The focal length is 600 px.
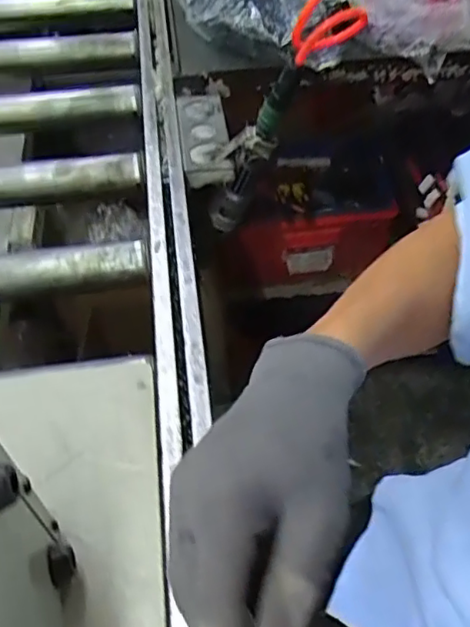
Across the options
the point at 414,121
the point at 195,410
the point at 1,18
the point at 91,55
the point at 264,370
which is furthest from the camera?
the point at 414,121

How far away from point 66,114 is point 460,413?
947 millimetres

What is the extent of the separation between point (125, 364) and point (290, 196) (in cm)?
59.0

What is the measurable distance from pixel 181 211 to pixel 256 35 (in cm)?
26.7

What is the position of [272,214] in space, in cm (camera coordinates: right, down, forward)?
(6.0, -15.8, 96.5)

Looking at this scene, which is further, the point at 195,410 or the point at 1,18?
the point at 1,18

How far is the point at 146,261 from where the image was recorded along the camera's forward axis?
2.017 feet

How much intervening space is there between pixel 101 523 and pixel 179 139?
446 mm

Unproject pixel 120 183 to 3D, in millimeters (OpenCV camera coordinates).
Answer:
(-131, -149, 703)

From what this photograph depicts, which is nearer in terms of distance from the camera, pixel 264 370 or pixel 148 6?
pixel 264 370

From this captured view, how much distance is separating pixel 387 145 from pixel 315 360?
38.33 inches

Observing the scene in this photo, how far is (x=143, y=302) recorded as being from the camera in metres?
1.177

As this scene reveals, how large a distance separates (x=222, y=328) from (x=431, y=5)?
58.7cm

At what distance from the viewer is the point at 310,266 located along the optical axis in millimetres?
1050

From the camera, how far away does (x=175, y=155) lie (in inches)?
26.52

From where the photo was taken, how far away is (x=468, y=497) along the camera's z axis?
35.6 cm

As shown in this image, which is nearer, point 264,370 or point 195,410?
point 264,370

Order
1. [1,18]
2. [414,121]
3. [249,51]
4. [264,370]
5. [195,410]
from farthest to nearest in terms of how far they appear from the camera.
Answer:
[414,121], [1,18], [249,51], [195,410], [264,370]

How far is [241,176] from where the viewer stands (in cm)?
68.3

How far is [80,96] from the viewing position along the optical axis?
30.32 inches

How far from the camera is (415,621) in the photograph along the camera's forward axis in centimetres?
44.7

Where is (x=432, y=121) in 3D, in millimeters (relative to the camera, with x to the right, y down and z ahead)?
(390, -379, 1193)

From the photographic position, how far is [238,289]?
1.030 metres
